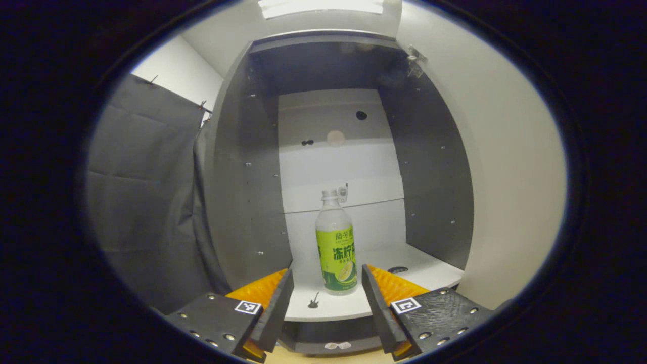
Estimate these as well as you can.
The z-distance from the camera to the point at (347, 174) is 47.7 cm.
The point at (368, 117) sits 49.7 cm from the camera.
Comparing the point at (410, 213) and the point at (235, 76), the smaller distance from the camera belongs to the point at (235, 76).
Seen from the camera, the point at (356, 225) lies at a depth of 46.7 cm.
A string stretched from the point at (331, 78) to the point at (410, 213) would measure 55.2 cm.
The distance between the camera and the point at (399, 201) comes out to 47.3 cm.
